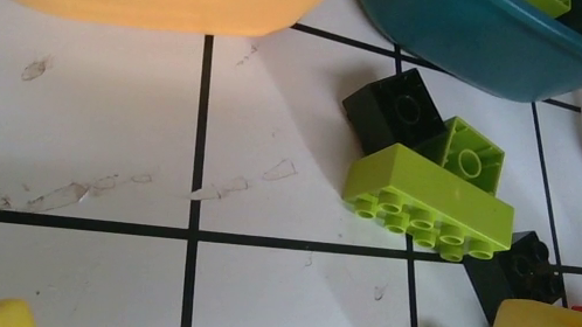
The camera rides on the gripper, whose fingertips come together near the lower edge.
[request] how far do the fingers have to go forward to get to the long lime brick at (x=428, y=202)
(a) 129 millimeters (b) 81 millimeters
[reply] b
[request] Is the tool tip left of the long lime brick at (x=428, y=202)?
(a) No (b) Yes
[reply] b
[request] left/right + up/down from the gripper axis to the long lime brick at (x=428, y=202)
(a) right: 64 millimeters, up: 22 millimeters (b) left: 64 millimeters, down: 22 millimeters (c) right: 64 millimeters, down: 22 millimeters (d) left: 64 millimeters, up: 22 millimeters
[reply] c
